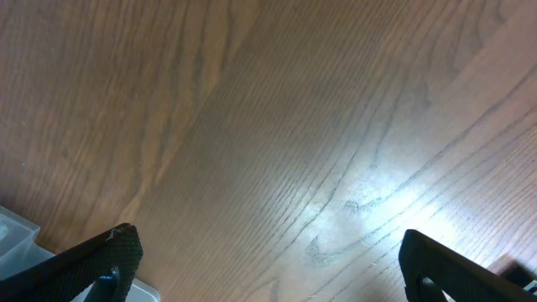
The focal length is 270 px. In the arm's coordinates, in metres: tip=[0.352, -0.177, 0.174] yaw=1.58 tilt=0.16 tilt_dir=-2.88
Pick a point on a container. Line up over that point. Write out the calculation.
Container: pixel (13, 226)
Where the gripper would land: (274, 134)
Error right in the image ~ -0.302 m
Error up in the image ~ -0.113 m
Image right, in the arm's axes = (cos(yaw), sin(yaw)) = (cos(1.58), sin(1.58)) = (-0.009, 1.000)
Image up, in the arm's axes = (-sin(yaw), cos(yaw)) = (-1.000, -0.009)
Move = error right * image right + error up * image up = -0.302 * (-0.009, 1.000) + (-0.113) * (-1.000, -0.009) = (0.116, -0.301) m
Goal = tip + move = (0.352, -0.177) + (0.116, -0.301) = (0.468, -0.478) m
Length of the move = sqrt(0.116**2 + (-0.301)**2) = 0.323 m
Lined up to begin with (within 0.02 m)? 0.323 >= 0.02, so no
